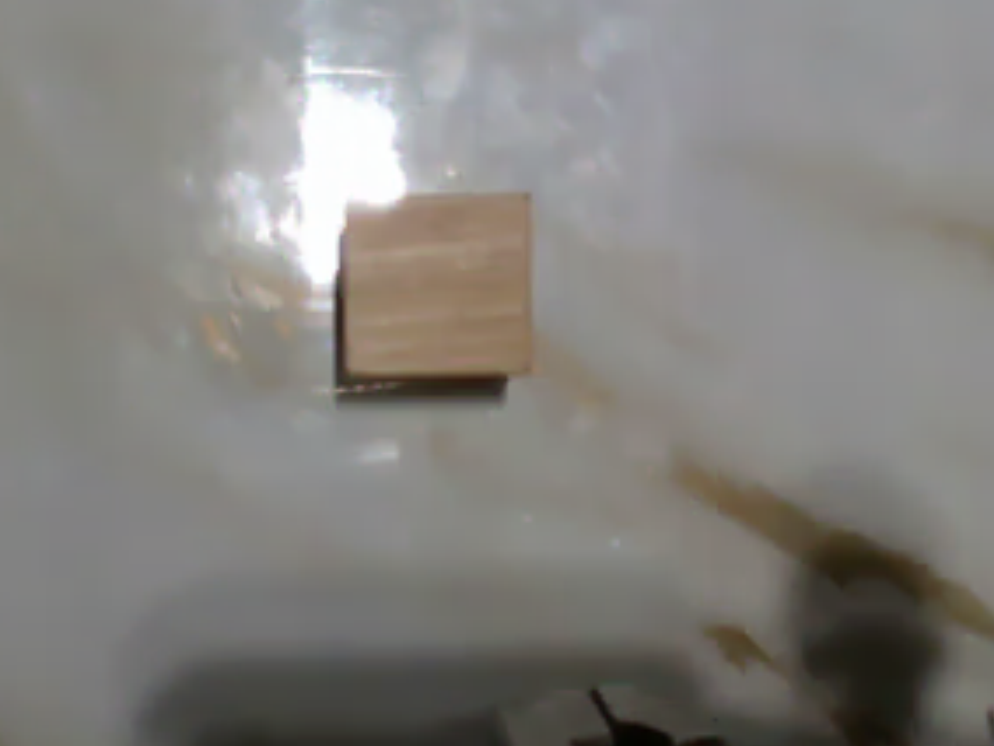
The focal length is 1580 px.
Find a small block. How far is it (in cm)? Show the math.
Position in the image: (432, 313)
Endpoints: (341, 287), (530, 287)
Size in the image = 530 - 341 = 189 px
True size: about 3.0 cm
Distance = focal length * true size / size in the image = 1580 * 3.0 / 189 = 25.1 cm
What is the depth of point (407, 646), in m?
0.280
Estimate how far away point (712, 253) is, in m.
0.282
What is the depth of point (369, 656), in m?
0.280
